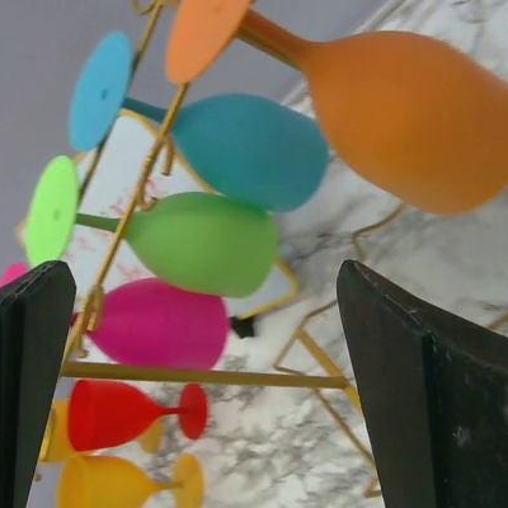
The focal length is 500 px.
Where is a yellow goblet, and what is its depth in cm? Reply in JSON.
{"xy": [95, 481], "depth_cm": 55.7}
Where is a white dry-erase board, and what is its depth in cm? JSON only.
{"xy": [132, 139], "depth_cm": 52.5}
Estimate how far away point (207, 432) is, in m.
0.660
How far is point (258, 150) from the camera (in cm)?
34.0
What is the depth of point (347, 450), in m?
0.492
